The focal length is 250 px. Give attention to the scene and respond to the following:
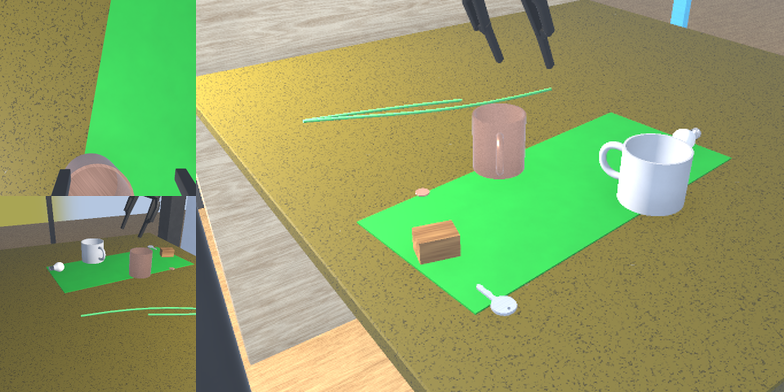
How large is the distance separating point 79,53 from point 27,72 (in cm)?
7.3

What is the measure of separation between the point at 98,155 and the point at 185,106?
0.464ft

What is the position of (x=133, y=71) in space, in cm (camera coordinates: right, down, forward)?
(4.9, -3.6, 34.9)

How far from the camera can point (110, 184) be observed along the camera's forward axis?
32.7cm

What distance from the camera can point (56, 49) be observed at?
1.126ft

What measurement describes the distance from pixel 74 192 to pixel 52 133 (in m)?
0.082

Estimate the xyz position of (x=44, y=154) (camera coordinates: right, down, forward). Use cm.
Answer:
(-7.0, 7.4, 32.9)

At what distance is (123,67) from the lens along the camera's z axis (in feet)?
1.141

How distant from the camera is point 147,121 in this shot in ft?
1.129

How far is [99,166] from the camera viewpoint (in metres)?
0.249

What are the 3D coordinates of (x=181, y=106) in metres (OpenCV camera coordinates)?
(0.116, 0.012, 0.351)

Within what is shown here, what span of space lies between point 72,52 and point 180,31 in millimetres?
155

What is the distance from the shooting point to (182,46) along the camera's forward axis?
36.0cm

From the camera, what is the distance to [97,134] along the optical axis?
33.6 centimetres

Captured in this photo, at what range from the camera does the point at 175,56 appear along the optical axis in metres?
0.357

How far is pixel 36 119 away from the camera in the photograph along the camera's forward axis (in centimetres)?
33.2
